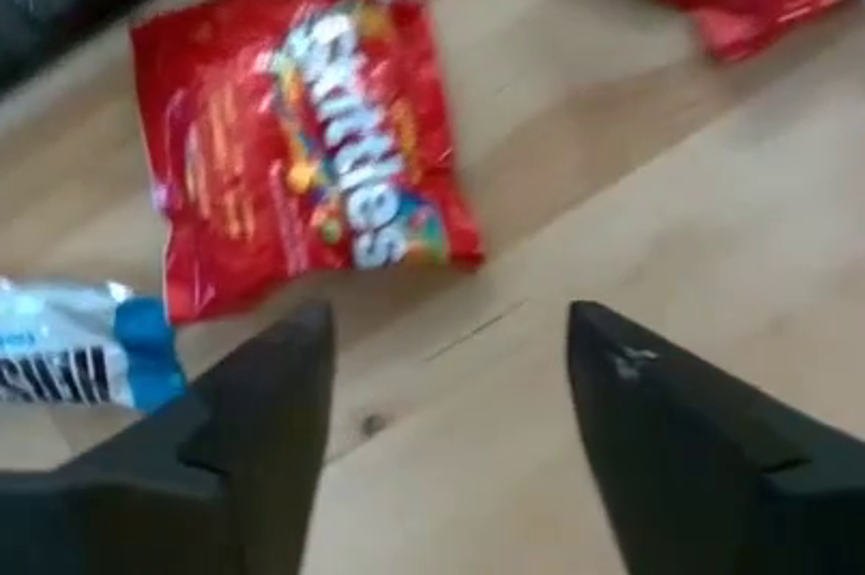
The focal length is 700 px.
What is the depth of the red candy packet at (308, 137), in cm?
15.8
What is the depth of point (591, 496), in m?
0.155
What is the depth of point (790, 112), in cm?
15.4
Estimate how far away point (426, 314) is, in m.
0.159
